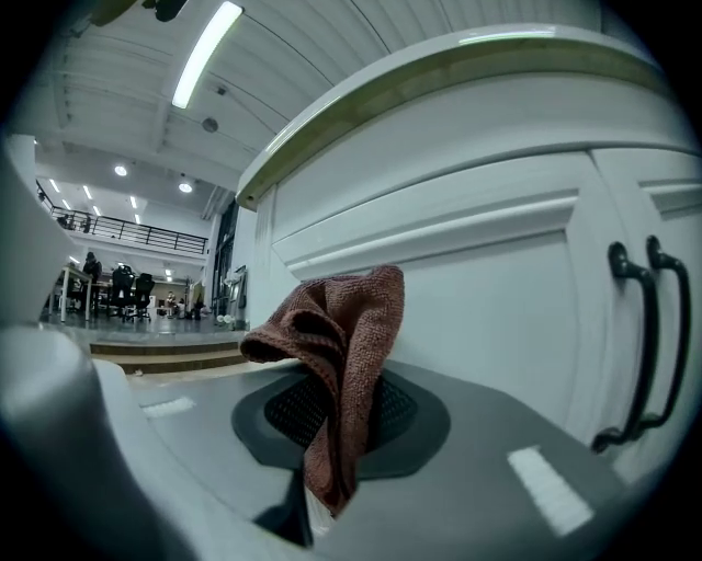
Estimate the distance from the camera to pixel x=221, y=151.
(1) 2692 mm
(2) 4112 mm
(3) 1762 mm
-> 3
Out of pixel x=337, y=196 and pixel x=438, y=182, which is closer in?
(1) pixel x=337, y=196
(2) pixel x=438, y=182
-> 2
Where along the depth axis is pixel x=431, y=330, counting from the camera?
(1) 44 mm
(2) 89 mm
-> 2
Estimate how far from the lens pixel x=343, y=330 is.
(1) 147 mm
(2) 86 mm
-> 2
Estimate depth: pixel x=358, y=358.
(1) 73 mm
(2) 25 mm
(3) 126 mm
(4) 43 mm
-> 1
Could you tell me how far apart pixel x=358, y=358 and pixel x=431, y=330 really are?
(1) 11 mm
(2) 6 mm
(3) 23 mm
(4) 47 mm
-> 4
Work out how far pixel x=452, y=343 is from the camera's viewpoint.
(1) 81 mm
(2) 55 mm
(3) 37 mm
-> 1
Between pixel x=452, y=343 and pixel x=343, y=330, what's the distance?
(1) 98 mm
(2) 62 mm
-> 2
